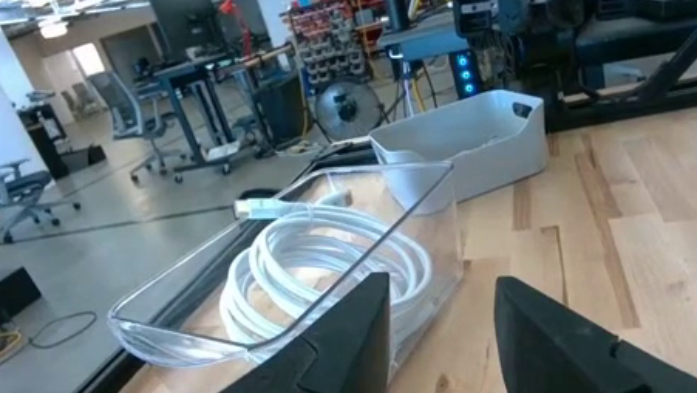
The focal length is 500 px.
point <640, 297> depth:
27 centimetres
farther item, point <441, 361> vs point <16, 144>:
Point <16, 144>
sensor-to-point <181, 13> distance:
349 centimetres
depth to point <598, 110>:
50 centimetres
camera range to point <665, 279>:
27 centimetres
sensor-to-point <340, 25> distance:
338 centimetres
